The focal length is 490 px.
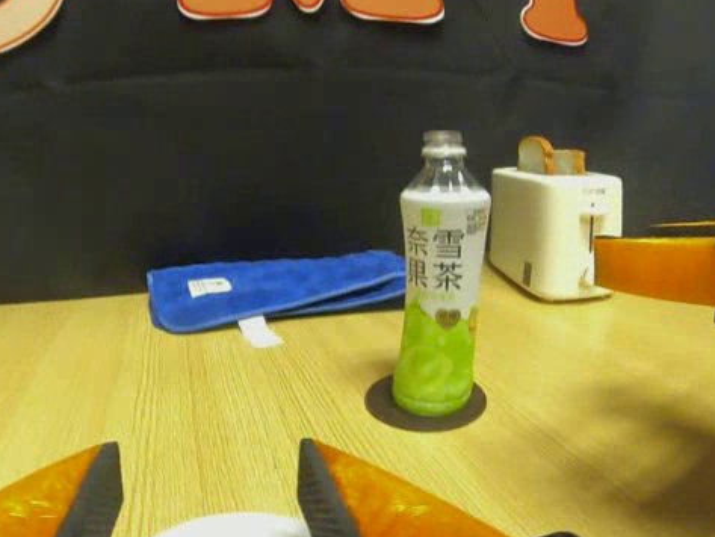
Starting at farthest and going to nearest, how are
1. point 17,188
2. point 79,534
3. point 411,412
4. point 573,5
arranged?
point 573,5
point 17,188
point 411,412
point 79,534

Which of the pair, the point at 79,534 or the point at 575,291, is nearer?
the point at 79,534

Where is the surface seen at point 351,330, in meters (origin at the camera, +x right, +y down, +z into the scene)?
(-0.005, 0.078, 0.537)

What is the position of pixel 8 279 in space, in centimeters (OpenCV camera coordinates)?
(-48.6, 2.2, 55.3)

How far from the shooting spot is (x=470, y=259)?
0.318m

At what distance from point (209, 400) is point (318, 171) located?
1.244 feet

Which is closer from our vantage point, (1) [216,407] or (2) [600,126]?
(1) [216,407]

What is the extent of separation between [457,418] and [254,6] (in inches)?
22.49

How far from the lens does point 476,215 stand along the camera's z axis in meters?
0.306

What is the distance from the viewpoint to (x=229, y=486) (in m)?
0.272

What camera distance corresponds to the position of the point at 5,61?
0.450 meters

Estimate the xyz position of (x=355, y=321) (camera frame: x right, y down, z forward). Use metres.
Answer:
(0.000, 0.070, 0.567)

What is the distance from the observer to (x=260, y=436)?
33.2cm

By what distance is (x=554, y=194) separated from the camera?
52.5 centimetres

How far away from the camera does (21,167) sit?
511 millimetres

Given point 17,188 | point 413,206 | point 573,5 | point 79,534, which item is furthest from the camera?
point 573,5

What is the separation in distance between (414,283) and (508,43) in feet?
1.667

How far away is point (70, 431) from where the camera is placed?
310mm

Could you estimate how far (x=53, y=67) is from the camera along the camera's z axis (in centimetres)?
48.0

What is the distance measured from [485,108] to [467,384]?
462 millimetres

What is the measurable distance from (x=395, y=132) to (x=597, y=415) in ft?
1.534

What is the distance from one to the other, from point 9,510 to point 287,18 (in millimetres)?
637

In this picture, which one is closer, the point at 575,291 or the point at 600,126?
the point at 575,291
